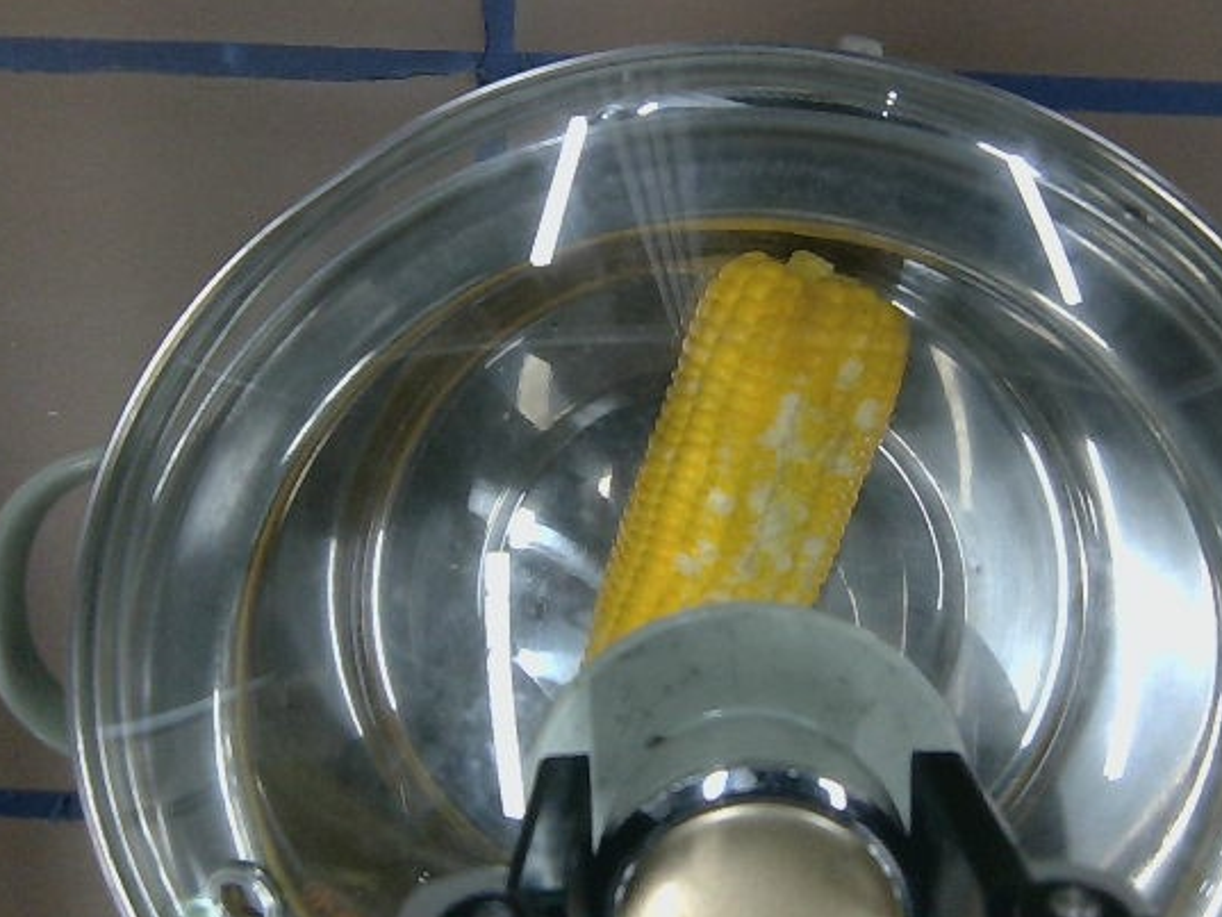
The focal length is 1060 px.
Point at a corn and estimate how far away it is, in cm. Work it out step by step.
Pixel: (786, 383)
Endpoints: (650, 436), (852, 508)
Span in pixels = √((852 − 650)² + (508 − 436)²) = 214 px
Physical span ≈ 5.0 cm
Distance from the camera = focal length × physical span ÷ span in pixels = 1060 × 5.0 ÷ 214 = 24.8 cm
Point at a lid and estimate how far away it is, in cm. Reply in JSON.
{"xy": [260, 579], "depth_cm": 21.6}
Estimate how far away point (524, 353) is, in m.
0.270
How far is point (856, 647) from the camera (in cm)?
16.4
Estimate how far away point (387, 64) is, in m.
0.311
